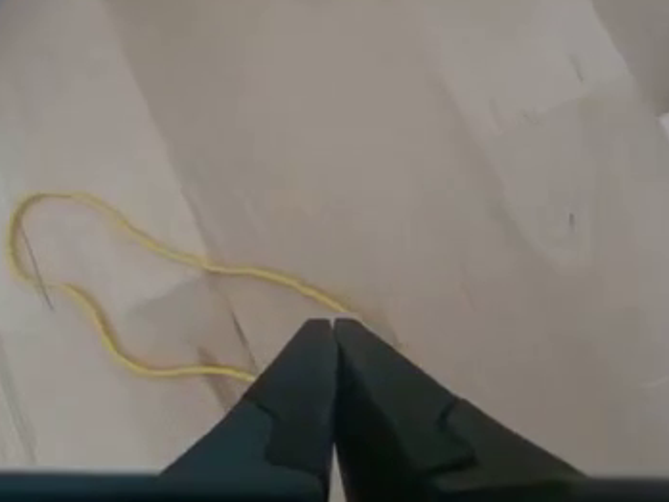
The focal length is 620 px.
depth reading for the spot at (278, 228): 0.208 meters
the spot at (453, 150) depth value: 0.198 meters
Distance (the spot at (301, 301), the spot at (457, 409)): 0.131 meters
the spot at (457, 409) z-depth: 0.076 meters
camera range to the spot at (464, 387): 0.193 meters
